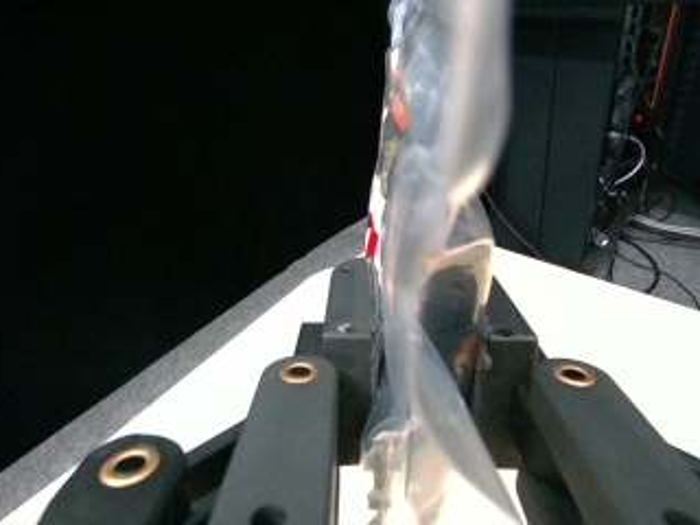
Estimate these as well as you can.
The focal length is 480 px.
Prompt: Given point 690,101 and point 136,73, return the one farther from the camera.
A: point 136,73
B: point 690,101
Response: B

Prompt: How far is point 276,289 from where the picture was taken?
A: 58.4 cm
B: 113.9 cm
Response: B

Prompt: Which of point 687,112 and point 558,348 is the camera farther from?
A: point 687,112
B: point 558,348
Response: A

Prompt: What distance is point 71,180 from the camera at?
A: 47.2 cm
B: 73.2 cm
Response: B

